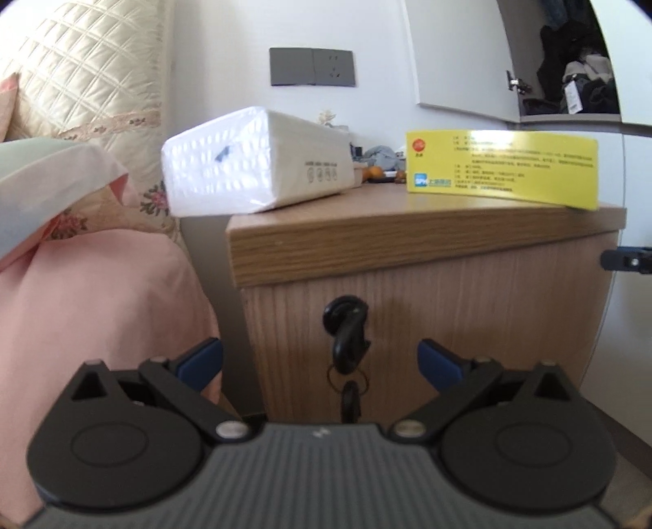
**Question:** Is the distance from the camera to the spot at (452, 254) greater than the distance to the yellow box at (501, 167)? Return a boolean.
**Answer:** False

**Question:** which is deeper the white tissue pack at (261, 171) or the spot at (527, 324)
**Answer:** spot at (527, 324)

**Question:** Checking: how far is the spot at (75, 285) from my camera right now? Use centimetres.
**Answer:** 14.9

